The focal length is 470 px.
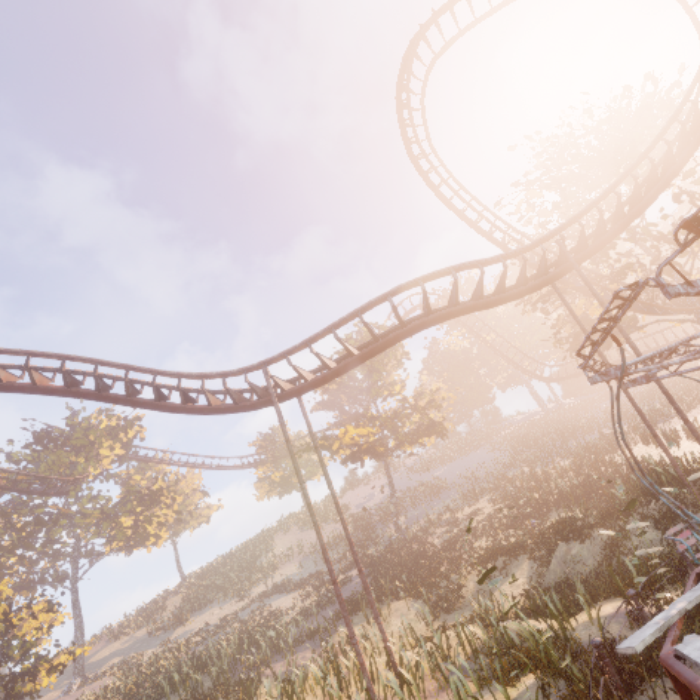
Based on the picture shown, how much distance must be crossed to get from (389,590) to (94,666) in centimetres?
3136

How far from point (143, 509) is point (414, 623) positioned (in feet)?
92.4

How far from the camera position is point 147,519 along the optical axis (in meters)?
40.0

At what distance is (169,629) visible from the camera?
40317 millimetres

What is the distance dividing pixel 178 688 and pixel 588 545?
1847 cm

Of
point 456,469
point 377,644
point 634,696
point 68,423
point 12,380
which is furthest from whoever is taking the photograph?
point 456,469

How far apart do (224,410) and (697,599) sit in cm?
1344

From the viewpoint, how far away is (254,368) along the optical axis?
15.4m

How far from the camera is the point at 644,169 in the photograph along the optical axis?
27.2m

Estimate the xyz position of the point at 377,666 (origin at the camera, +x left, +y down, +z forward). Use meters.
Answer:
(-0.90, 9.46, 14.65)

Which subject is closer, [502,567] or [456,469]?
[502,567]

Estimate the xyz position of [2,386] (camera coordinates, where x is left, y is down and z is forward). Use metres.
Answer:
(10.62, 1.07, 15.62)

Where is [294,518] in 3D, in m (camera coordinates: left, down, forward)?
(6.62, 20.86, 60.94)

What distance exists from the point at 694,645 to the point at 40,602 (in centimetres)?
2647

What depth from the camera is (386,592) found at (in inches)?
885

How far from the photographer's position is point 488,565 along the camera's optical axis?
1981cm

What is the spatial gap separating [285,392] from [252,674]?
1143cm

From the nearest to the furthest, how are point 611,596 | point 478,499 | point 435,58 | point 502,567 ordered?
point 611,596 < point 502,567 < point 435,58 < point 478,499

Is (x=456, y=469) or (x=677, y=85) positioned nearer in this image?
(x=677, y=85)

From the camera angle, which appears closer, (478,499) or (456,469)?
(478,499)

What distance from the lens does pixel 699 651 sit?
15.9ft

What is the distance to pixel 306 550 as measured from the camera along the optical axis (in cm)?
4667

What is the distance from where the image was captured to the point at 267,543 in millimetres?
54459
